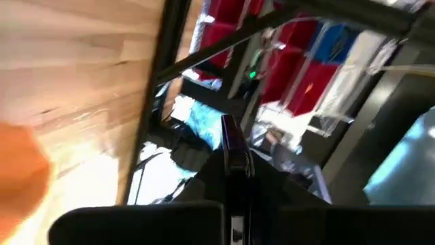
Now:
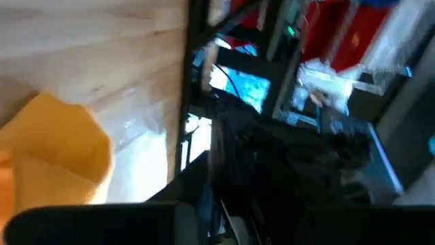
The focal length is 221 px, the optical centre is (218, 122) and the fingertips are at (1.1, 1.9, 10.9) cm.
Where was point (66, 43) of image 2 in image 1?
[15, 64]
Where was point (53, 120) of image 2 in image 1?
out of view
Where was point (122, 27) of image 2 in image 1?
[83, 54]
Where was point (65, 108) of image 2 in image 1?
[7, 129]
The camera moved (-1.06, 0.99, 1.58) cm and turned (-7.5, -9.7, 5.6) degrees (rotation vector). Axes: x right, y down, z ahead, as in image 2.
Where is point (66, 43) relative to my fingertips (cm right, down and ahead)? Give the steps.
In image 1: (15, 64)
Lens distortion: small
With the camera's turn undone = (15, 64) rotated by (7.5, 9.7, -5.6) degrees = (64, 58)
Parallax in y = 58 - 43 = 15 px
Pixels from centre = 58 - 122 = -64 px
Depth = (focal length * move down - pixels from centre * move ahead) / parallax = (221 * 0.99 - (-64) * 1.58) / 15 = (218.79 - (-101.12)) / 15 = 319.91 / 15 = 21.3 cm
Right of the camera ~ -14.8 cm
Down from the camera ~ -7.8 cm
From the fingertips = (right, down, depth) - fingertips = (-14.8, -7.8, 21.3) - (1.1, 1.9, 10.9) = (-15.9, -9.7, 10.4) cm
If I closed now, would that point be between the fingertips? no
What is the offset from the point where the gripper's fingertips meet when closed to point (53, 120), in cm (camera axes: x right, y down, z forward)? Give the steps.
In image 1: out of view, so can't triangulate
Estimated depth ~ 21.2 cm
Right of the camera ~ -16.1 cm
Down from the camera ~ -0.2 cm
From the fingertips = (right, down, depth) - fingertips = (-16.1, -0.2, 21.2) - (1.1, 1.9, 10.9) = (-17.2, -2.1, 10.3) cm
If I closed now, would that point be between the fingertips? no
